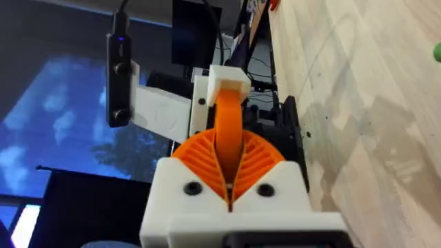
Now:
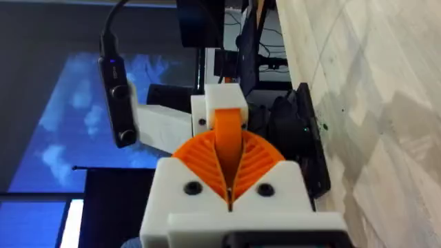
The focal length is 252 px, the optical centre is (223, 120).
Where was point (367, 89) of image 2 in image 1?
[351, 96]
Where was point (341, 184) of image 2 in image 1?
[319, 186]
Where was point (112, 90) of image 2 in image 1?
[116, 67]
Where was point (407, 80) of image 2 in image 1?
[387, 86]
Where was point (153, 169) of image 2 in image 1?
[123, 180]
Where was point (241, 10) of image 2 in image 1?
[233, 37]
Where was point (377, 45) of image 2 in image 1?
[362, 58]
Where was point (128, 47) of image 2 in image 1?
hidden
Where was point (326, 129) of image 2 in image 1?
[309, 137]
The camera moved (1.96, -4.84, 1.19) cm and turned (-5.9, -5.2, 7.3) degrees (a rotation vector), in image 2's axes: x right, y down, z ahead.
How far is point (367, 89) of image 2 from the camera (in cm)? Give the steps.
Match in image 1: (351, 96)
Lens distortion: small
Without the rotation = (351, 96) rotated by (5.9, 5.2, -7.3) degrees = (378, 49)
Parallax in y = 49 - 89 = -40 px
Pixels from centre = 49 - 120 = -71 px
Depth = (focal length * move down - pixels from centre * move ahead) / parallax = (252 * (-4.84) - (-71) * 1.19) / (-40) = (-1219.68 - (-84.49)) / (-40) = -1135.19 / (-40) = 28.4 cm
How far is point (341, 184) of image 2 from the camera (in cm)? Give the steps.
Match in image 1: (319, 186)
Lens distortion: small
Without the rotation = (319, 186) rotated by (5.9, 5.2, -7.3) degrees = (350, 147)
Parallax in y = 147 - 184 = -37 px
Pixels from centre = 147 - 120 = 27 px
Depth = (focal length * move down - pixels from centre * move ahead) / parallax = (252 * (-4.84) - 27 * 1.19) / (-37) = (-1219.68 - 32.13) / (-37) = -1251.81 / (-37) = 33.8 cm
